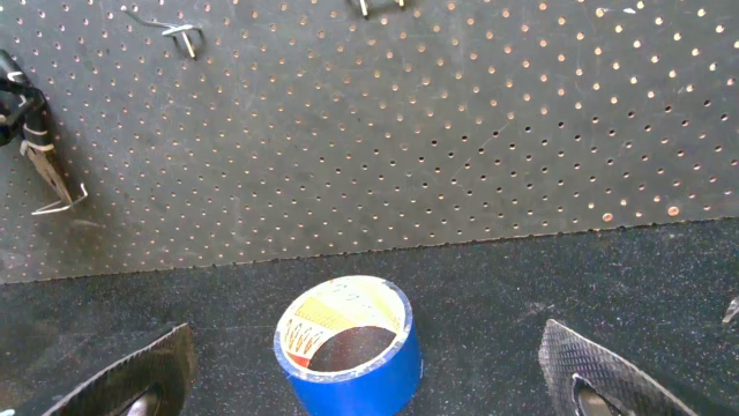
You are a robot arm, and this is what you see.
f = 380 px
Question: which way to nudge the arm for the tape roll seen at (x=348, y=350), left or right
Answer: left

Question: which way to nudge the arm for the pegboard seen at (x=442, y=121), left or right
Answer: right

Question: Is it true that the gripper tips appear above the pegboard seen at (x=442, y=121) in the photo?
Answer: nope

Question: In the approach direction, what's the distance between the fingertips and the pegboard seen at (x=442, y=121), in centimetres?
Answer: approximately 24.4 cm

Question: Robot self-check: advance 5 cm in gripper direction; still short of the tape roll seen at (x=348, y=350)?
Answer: yep

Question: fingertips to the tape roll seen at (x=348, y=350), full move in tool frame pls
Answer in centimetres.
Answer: 1.7 cm to the left, 15.1 cm down and 12.5 cm forward

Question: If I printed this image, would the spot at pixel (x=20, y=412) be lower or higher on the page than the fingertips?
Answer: lower

